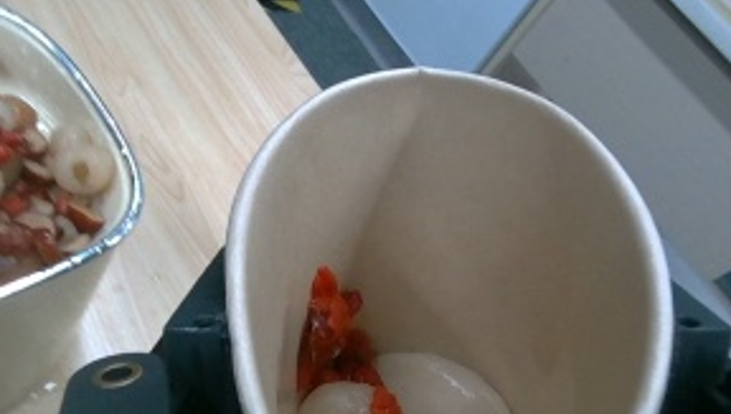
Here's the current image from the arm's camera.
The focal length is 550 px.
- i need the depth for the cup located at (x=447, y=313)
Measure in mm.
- around 137 mm
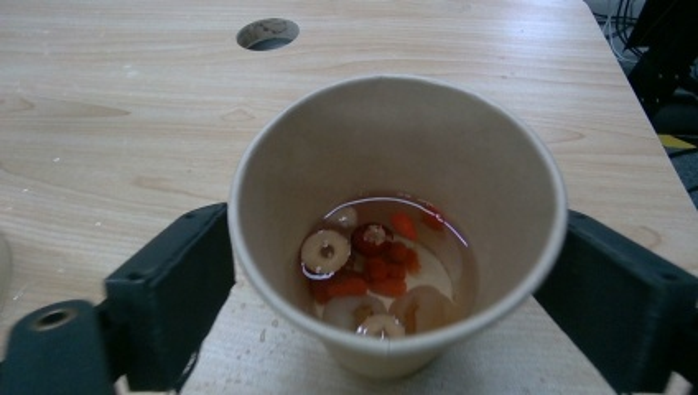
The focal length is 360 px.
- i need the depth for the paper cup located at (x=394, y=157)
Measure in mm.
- around 119 mm
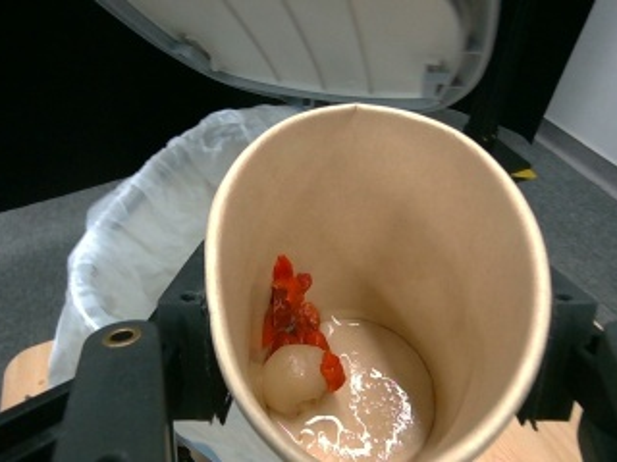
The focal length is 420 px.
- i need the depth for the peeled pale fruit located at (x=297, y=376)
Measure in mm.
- around 100 mm
